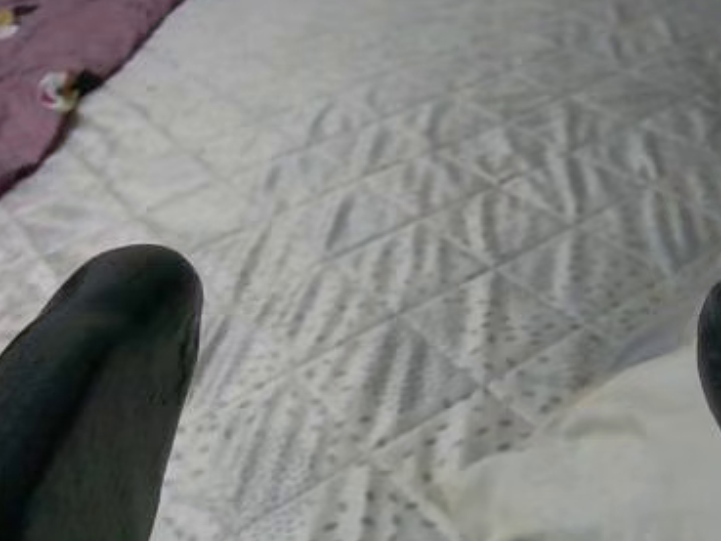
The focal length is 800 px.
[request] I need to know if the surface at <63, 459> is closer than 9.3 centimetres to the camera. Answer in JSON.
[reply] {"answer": true}
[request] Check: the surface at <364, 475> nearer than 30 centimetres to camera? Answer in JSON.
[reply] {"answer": false}
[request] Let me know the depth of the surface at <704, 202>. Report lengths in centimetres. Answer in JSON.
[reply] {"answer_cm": 71.3}
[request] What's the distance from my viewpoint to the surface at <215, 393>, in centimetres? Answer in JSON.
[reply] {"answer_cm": 59.1}
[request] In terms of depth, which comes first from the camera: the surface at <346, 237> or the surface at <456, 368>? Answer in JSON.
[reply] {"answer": "surface at <456, 368>"}
